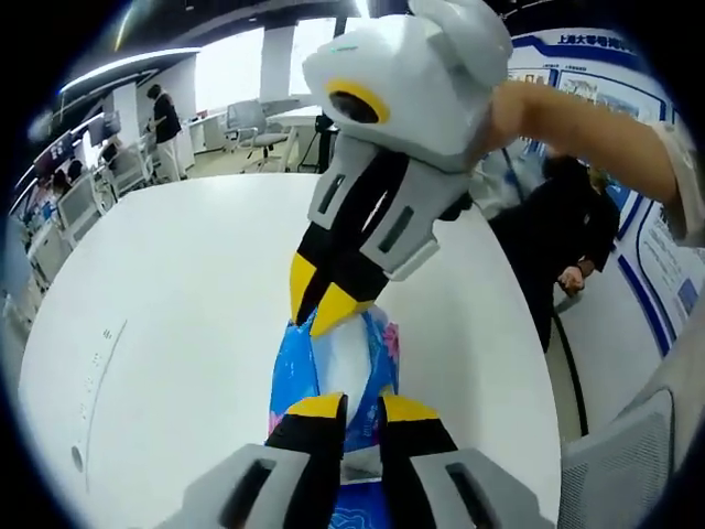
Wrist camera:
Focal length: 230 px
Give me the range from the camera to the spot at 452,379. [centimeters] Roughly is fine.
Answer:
20 centimeters
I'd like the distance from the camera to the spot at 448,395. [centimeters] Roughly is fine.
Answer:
19 centimeters
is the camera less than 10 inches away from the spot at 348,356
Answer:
yes
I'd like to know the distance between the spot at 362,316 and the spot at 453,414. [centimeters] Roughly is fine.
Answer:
13 centimeters
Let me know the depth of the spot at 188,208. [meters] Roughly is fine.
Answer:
0.37 meters
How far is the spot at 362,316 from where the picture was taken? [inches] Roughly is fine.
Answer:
7 inches
